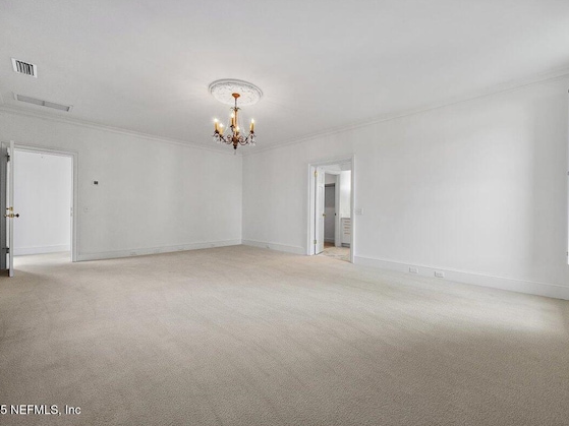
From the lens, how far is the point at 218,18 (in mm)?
2836

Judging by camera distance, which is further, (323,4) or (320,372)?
(323,4)

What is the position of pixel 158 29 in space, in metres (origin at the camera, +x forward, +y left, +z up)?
(3.04, 1.31, 1.91)

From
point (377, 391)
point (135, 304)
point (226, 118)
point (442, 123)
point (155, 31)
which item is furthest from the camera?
point (226, 118)

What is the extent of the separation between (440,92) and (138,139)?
21.8 feet

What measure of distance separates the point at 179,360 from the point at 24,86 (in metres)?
5.04

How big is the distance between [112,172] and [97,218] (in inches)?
43.5

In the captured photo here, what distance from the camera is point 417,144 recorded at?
5208 millimetres

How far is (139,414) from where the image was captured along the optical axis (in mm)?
1712

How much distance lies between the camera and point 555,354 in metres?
2.34

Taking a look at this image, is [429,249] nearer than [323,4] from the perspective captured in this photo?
No

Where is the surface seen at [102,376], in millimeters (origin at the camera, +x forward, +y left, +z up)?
(2099, 1294, -1168)

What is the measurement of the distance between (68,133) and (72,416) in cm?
632

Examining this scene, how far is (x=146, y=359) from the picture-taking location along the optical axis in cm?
234

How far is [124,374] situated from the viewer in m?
2.12

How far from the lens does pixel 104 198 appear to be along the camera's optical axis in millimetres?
6720

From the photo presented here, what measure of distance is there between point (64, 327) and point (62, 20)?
10.1ft

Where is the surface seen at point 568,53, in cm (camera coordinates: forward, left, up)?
(334, -343, 193)

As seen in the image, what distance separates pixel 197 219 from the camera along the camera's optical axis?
838 cm

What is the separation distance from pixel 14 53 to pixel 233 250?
5.62 metres

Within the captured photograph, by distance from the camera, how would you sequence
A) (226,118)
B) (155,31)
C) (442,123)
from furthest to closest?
(226,118) → (442,123) → (155,31)

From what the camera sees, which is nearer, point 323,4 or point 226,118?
point 323,4

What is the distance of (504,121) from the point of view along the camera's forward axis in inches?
166
